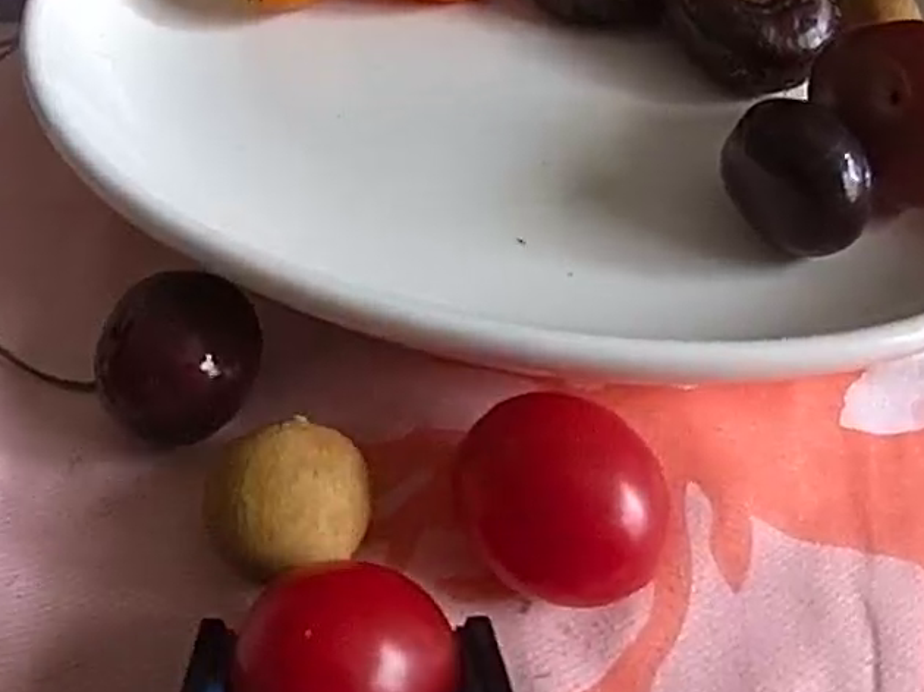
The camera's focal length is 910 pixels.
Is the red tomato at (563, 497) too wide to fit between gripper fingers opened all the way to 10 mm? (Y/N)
Y

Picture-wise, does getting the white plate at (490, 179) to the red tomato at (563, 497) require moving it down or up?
down

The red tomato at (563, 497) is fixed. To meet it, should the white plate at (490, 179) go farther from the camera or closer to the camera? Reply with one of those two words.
closer

